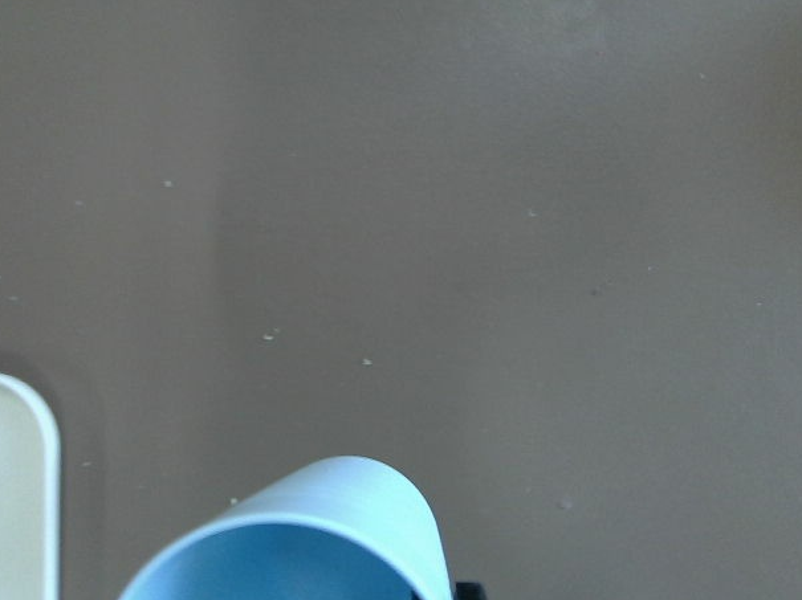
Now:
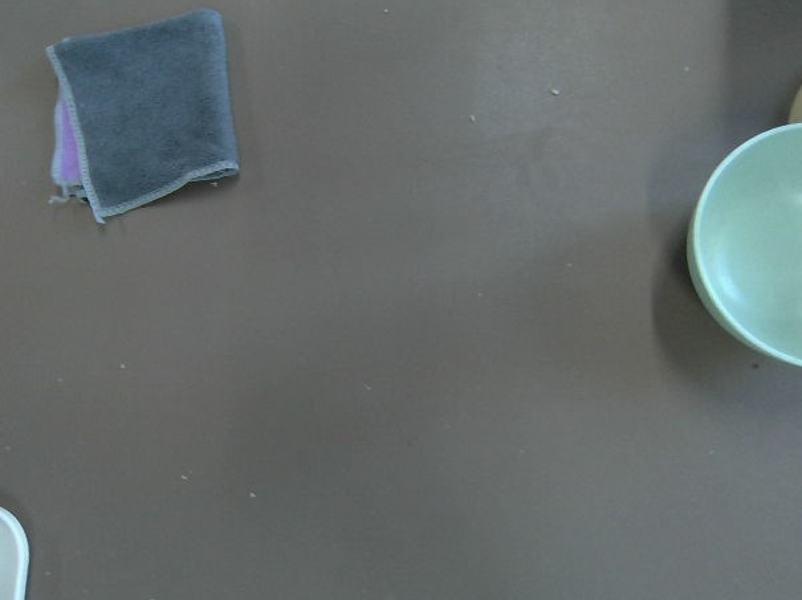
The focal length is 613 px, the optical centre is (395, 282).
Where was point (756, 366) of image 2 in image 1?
out of view
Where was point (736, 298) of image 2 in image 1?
out of view
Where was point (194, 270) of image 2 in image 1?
[264, 39]
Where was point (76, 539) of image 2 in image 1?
[120, 417]
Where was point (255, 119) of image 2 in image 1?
out of view
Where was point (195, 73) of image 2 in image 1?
out of view
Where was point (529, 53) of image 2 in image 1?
out of view
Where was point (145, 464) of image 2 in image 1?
[209, 316]
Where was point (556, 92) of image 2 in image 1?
out of view
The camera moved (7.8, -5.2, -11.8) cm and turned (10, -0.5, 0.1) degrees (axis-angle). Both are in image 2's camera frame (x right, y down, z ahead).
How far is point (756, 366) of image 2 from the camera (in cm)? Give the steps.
Same point in image 1: out of view, so can't triangulate
Depth: about 36.7 cm
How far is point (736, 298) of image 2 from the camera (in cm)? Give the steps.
Same point in image 1: out of view, so can't triangulate
Depth: about 36.2 cm
